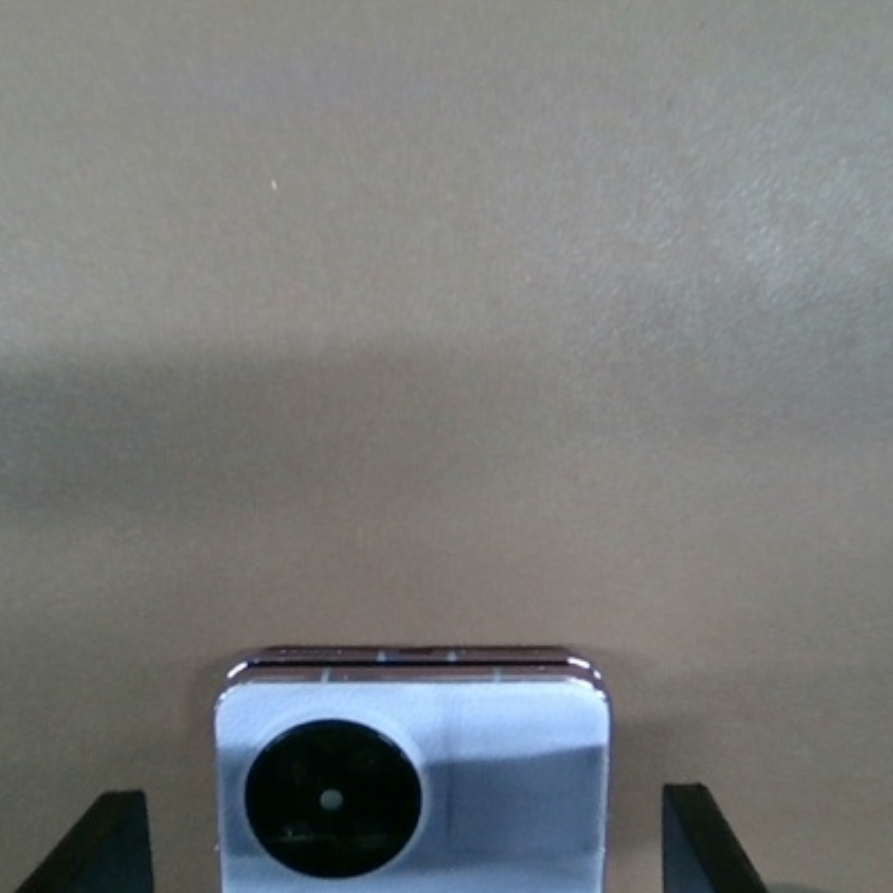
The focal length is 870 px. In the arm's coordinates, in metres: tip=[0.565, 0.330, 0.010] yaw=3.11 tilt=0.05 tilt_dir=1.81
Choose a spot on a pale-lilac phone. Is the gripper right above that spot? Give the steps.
Pale-lilac phone: at (415, 844)
Going straight down, the gripper lands at: (407, 801)
Gap right in the picture ≈ 0.002 m
Gap up in the picture ≈ -0.005 m
Picture right, in the arm's axes = (cos(yaw), sin(yaw)) = (cos(3.11), sin(3.11)) = (-1.000, 0.032)
Picture up, in the arm's axes = (-sin(yaw), cos(yaw)) = (-0.032, -1.000)
Move = gap right × picture right + gap up × picture up = 0.002 × (-1.000, 0.032) + (-0.005) × (-0.032, -1.000) = (-0.002, 0.005) m
Target = tip + move = (0.565, 0.330) + (-0.002, 0.005) = (0.563, 0.335) m
Distance to move = √((-0.002)² + 0.005²) = 0.005 m
Lined up (within 0.02 m)? 0.005 < 0.02, so yes
